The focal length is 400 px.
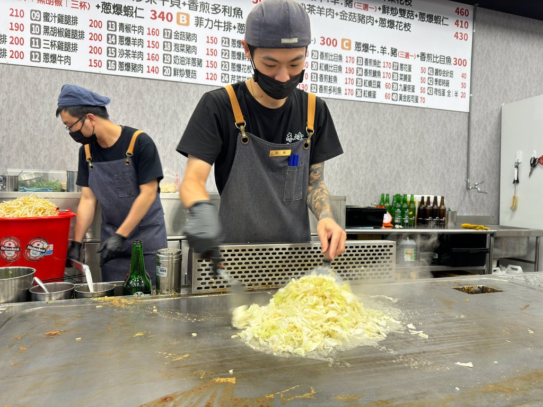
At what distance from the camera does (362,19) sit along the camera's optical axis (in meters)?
4.52

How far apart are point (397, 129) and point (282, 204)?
3285 mm

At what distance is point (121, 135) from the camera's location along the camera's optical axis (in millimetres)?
2746

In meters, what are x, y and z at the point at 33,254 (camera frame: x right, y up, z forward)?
(-1.31, -0.28, 2.19)

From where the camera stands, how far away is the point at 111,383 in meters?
0.92

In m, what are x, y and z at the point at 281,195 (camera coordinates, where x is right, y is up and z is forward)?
(0.05, 0.04, 1.99)

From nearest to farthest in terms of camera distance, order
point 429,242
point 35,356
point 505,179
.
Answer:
point 35,356 → point 429,242 → point 505,179

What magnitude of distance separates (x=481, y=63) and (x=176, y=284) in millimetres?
5018

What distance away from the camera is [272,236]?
1.95 m

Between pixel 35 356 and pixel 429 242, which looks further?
pixel 429 242

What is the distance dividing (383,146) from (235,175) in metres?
3.28

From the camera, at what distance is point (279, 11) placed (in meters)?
1.57

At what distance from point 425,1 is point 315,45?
1.52 metres

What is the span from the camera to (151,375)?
962 mm

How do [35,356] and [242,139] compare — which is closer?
[35,356]

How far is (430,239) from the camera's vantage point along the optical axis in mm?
4164

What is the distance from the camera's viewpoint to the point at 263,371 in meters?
1.01

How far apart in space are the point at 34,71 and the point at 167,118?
4.04ft

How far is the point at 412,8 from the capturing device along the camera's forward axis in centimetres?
468

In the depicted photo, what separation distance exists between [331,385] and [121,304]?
87cm

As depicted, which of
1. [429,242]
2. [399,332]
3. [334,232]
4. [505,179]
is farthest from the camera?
[505,179]

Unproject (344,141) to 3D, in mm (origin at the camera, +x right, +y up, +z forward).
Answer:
(854, 725, 4625)
